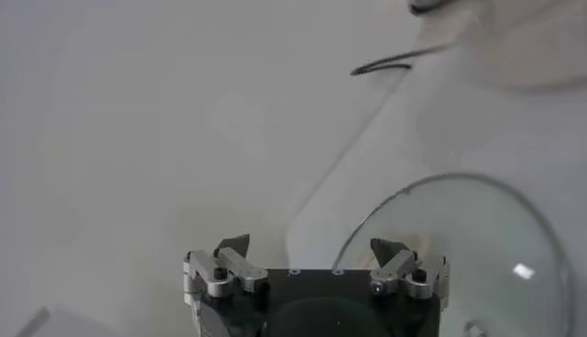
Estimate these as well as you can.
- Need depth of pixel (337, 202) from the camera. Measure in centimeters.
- 55.4 cm
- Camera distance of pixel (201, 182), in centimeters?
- 63.9 cm
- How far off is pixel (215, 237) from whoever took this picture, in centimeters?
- 67.5 cm
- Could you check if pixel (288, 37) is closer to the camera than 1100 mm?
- yes
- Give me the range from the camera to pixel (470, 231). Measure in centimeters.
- 29.4 cm
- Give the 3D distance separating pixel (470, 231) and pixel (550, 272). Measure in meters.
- 0.074 m
